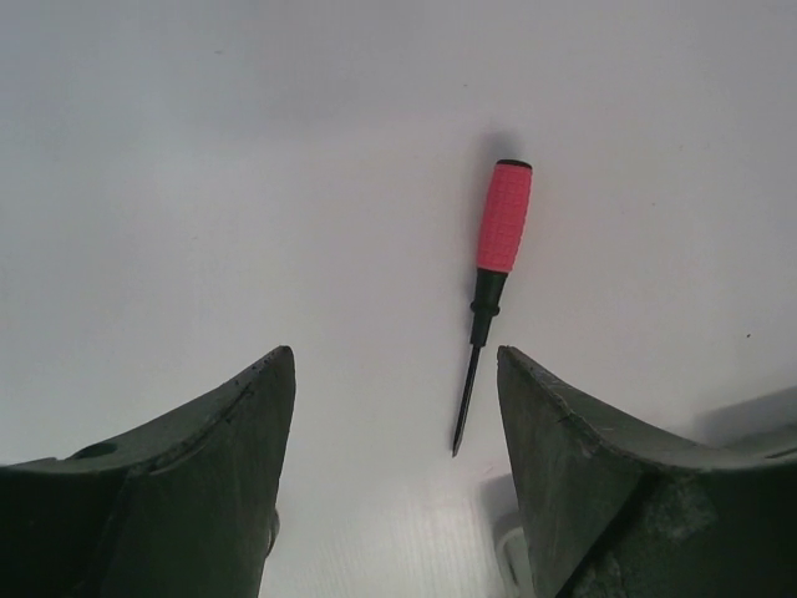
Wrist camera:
(1) How far is the screwdriver @ (502, 221) from my fingertips?
1. 59 millimetres
2. 118 millimetres
3. 83 millimetres
Solution: 2. 118 millimetres
